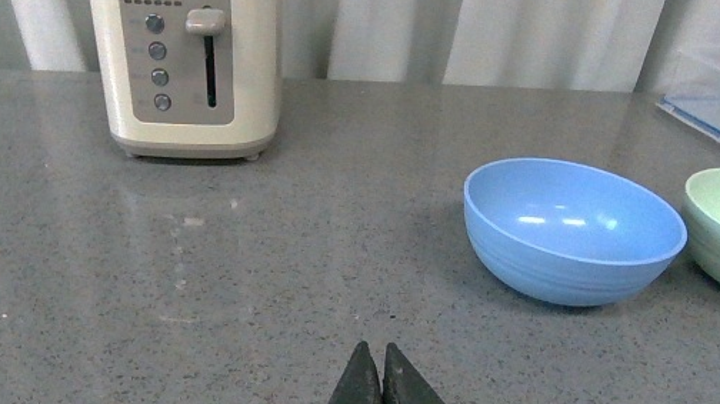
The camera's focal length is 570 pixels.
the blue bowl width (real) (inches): 4.5
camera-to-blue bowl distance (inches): 15.8
